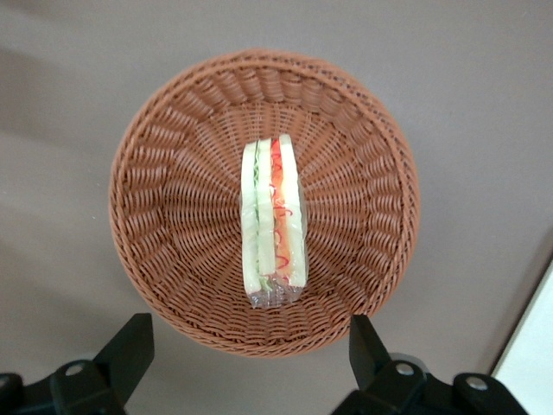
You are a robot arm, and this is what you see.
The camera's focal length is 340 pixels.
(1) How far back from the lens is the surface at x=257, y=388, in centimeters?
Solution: roughly 40.7 centimetres
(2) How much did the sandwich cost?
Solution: I can't tell the sandwich's price from the photo.
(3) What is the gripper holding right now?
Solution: The gripper isn't holding anything.
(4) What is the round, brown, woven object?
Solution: It is a wicker-style basket.
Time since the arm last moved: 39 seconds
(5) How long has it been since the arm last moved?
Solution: 39 seconds
